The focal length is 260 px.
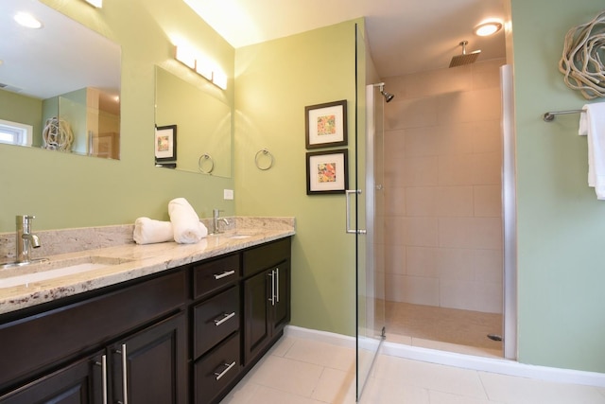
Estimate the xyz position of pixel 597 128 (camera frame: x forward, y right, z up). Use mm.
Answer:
(1457, 1678, 419)

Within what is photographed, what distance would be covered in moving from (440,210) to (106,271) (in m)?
2.90

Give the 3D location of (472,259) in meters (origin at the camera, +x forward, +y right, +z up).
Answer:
(2.68, 1.77, -0.60)

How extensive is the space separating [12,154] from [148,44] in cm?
99

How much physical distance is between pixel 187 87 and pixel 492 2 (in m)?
2.33

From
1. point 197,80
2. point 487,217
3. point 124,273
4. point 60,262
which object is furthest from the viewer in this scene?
point 487,217

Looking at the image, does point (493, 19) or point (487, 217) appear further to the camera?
point (487, 217)

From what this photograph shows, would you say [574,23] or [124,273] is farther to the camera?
[574,23]

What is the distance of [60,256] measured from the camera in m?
1.13

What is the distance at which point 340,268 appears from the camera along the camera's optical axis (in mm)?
2084

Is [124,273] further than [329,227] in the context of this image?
No

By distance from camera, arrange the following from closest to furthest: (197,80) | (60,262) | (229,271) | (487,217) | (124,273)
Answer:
(124,273) → (60,262) → (229,271) → (197,80) → (487,217)

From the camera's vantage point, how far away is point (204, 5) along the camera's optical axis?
1.90 meters

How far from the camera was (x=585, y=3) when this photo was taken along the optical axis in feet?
5.18

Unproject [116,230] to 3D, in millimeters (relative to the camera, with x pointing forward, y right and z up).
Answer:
(1400, -1014, -155)

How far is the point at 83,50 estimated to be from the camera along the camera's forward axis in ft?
4.25

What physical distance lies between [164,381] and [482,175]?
3070 mm

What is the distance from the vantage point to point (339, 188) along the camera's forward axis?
6.75ft

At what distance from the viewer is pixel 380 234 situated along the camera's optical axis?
2.27 m

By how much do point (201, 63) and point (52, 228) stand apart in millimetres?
1519

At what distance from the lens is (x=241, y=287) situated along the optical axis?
1.54 meters

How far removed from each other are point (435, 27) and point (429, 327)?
8.50 ft

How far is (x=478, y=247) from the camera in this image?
2.66m
